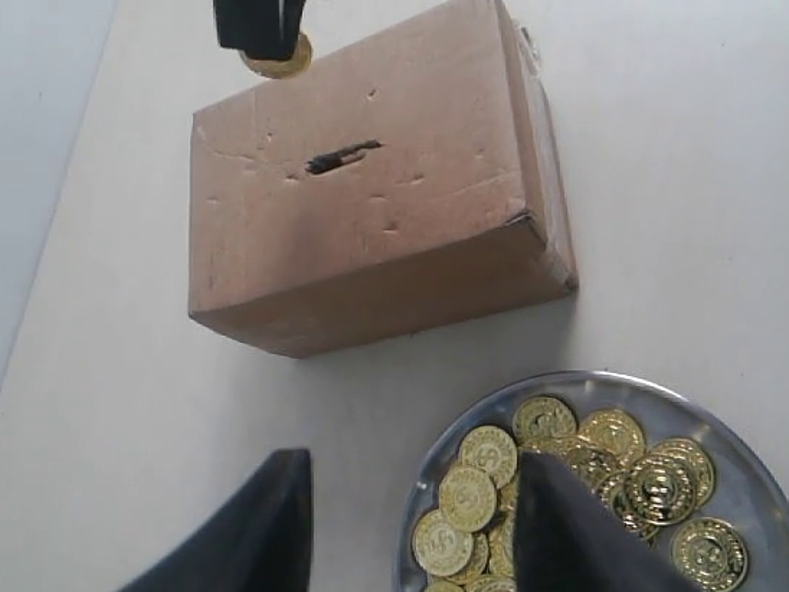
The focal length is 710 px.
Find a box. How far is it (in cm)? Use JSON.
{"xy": [379, 198], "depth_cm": 35.0}
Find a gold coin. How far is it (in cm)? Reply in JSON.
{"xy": [709, 548], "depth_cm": 33.5}
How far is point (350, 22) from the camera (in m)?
0.544
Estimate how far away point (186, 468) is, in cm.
49.7
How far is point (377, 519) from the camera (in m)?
0.420
